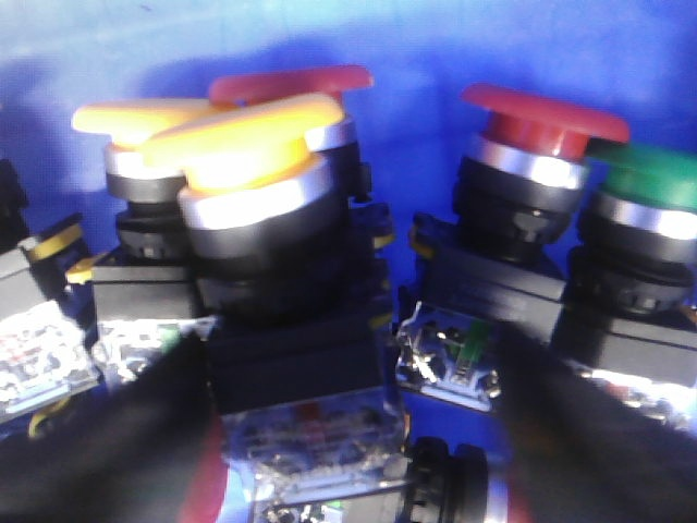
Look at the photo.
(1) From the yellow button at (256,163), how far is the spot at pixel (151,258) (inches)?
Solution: 1.9
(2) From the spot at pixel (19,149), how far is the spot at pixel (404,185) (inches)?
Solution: 4.3
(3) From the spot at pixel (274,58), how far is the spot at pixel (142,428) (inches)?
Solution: 4.2
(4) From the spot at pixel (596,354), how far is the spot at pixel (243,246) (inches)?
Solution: 3.4
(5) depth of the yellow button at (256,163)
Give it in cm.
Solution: 9.5
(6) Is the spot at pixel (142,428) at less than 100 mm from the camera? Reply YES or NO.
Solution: YES.
